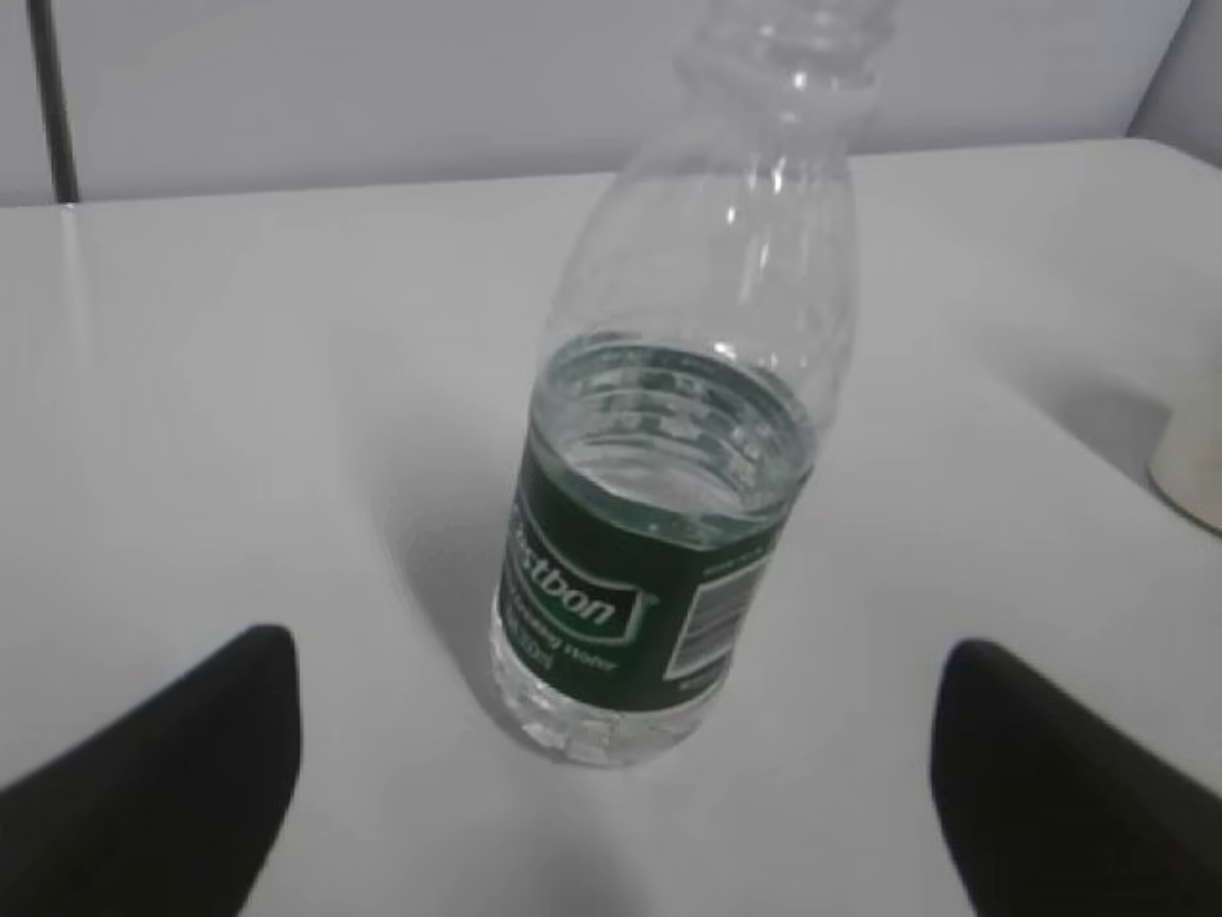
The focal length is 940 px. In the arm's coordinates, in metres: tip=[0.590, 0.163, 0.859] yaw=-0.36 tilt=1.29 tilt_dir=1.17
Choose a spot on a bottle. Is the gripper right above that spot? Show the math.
Bottle: at (617, 639)
Going straight down, the gripper lands: below the image
Error right in the image ~ 0.005 m
Error up in the image ~ 0.046 m
Image right, in the arm's axes = (cos(yaw), sin(yaw)) = (cos(-0.36), sin(-0.36)) = (0.936, -0.352)
Image up, in the arm's axes = (-sin(yaw), cos(yaw)) = (0.352, 0.936)
Move = error right * image right + error up * image up = 0.005 * (0.936, -0.352) + 0.046 * (0.352, 0.936) = (0.021, 0.041) m
Goal = tip + move = (0.590, 0.163) + (0.021, 0.041) = (0.611, 0.204) m
Distance to move = sqrt(0.021**2 + 0.041**2) = 0.046 m
Lined up (within 0.02 m)? 0.046 >= 0.02, so no
